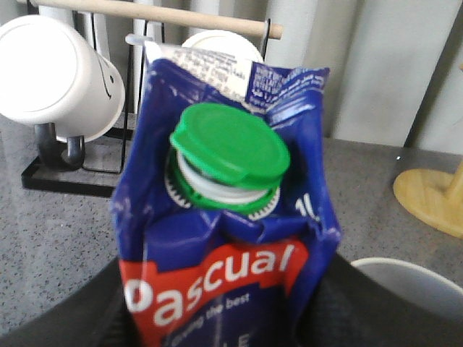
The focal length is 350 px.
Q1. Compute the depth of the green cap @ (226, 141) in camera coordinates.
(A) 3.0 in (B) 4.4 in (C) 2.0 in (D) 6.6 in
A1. A

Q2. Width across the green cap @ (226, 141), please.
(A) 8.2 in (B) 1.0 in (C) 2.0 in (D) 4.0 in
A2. B

